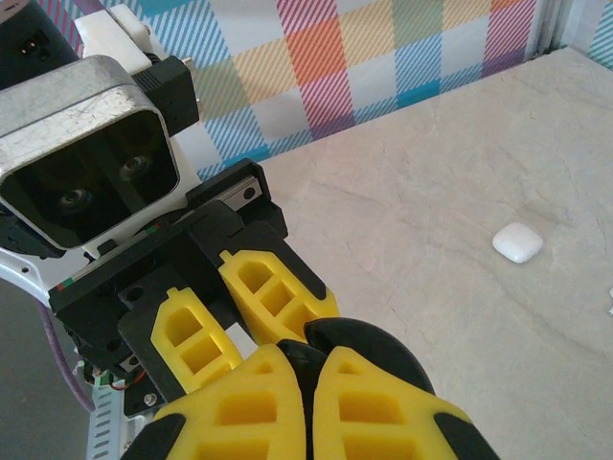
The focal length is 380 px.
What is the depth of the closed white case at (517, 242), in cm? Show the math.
Actual span ≈ 4.6 cm
Edges: (506, 258), (529, 227)
Span in pixels = √((529 − 506)² + (258 − 227)²) = 39 px
Depth = focal length × actual span ÷ span in pixels = 380 × 4.6 ÷ 39 = 44.8 cm
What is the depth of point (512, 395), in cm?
35.4
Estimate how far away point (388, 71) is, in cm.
66.3
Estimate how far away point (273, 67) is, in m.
0.602
